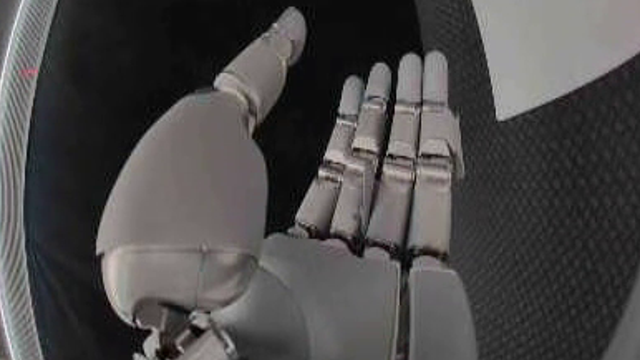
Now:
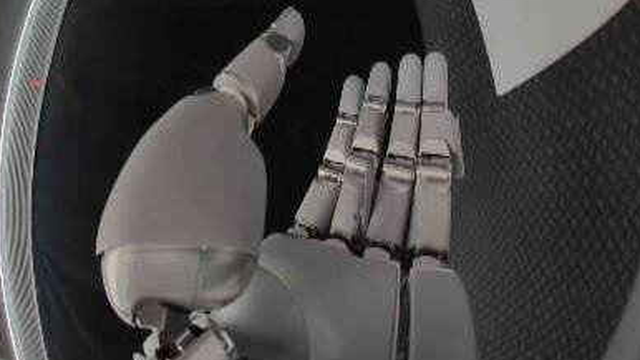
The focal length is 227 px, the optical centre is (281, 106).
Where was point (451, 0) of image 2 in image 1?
[455, 14]
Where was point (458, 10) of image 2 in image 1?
[461, 25]
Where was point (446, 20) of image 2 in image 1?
[449, 33]
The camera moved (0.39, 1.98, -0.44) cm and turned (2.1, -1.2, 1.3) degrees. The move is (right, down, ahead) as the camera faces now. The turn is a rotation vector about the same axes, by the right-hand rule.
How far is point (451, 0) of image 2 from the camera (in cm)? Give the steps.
Match in image 1: (455, 14)
Lens distortion: too large to triangulate
Depth by eye: about 24.2 cm
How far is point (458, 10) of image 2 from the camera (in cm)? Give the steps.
Match in image 1: (461, 25)
Lens distortion: too large to triangulate
Depth by eye: about 23.0 cm
